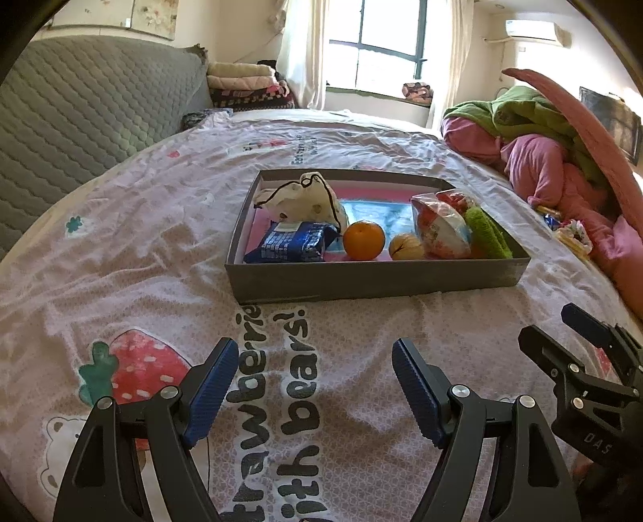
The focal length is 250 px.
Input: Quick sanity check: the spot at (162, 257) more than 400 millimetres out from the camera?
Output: No.
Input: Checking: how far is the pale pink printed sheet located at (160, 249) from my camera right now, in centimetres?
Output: 22.1 centimetres.
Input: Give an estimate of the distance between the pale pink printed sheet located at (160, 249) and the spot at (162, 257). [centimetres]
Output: 1.3 centimetres.
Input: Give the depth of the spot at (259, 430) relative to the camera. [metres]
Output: 0.112 metres.
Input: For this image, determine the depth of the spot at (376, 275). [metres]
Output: 0.182 metres.
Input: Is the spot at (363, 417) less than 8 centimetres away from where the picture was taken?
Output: No.
